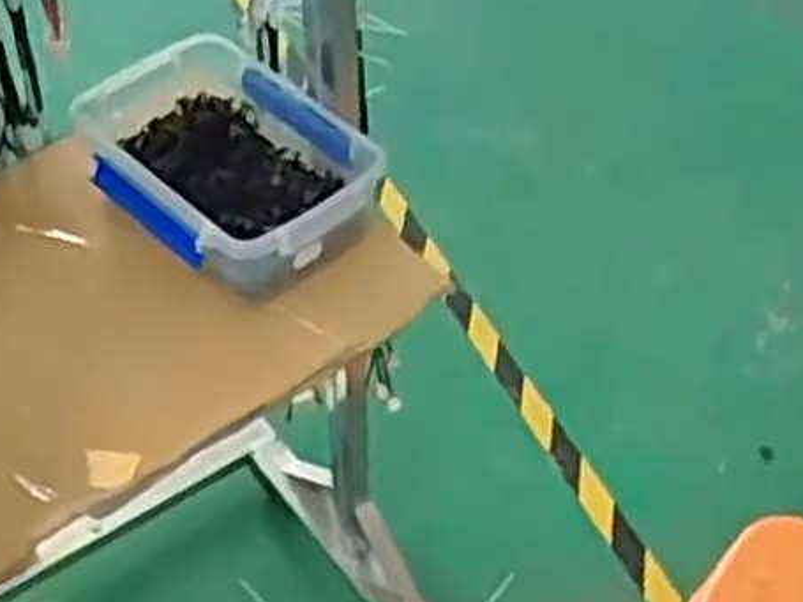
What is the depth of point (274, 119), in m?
1.126
